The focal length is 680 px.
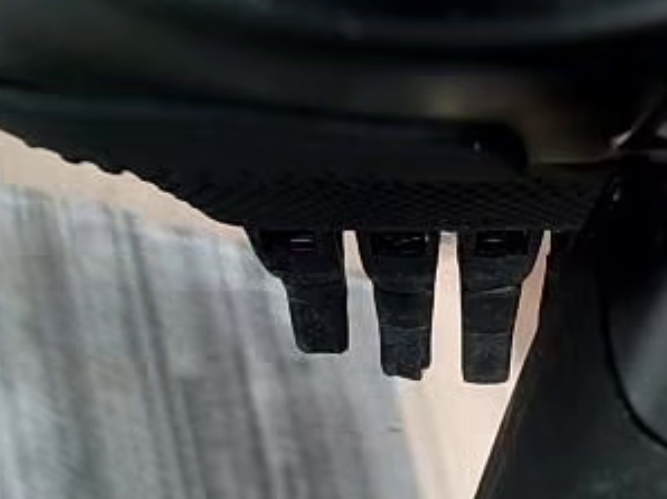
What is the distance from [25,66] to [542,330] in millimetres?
48

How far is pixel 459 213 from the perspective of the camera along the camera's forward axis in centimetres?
9.0

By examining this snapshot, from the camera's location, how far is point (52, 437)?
0.592m

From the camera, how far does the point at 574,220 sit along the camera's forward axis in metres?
0.081

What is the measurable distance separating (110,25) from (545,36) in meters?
0.030

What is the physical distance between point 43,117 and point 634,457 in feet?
0.186

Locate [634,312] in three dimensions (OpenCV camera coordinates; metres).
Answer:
(0.024, 0.005, 0.051)

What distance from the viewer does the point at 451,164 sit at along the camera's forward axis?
61 mm

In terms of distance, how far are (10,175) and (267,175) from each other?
62.0 cm

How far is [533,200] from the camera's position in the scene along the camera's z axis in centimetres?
8.1

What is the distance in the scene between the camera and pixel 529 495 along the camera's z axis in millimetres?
61

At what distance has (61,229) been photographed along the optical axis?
25.97 inches

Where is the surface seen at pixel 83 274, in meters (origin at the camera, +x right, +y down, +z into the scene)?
(-0.212, 0.026, 0.651)

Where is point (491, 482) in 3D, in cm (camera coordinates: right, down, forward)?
(1.7, 2.5, 6.8)

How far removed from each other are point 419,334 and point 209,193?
99 mm

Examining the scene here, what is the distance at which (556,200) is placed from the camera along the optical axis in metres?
0.079

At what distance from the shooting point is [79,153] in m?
0.068
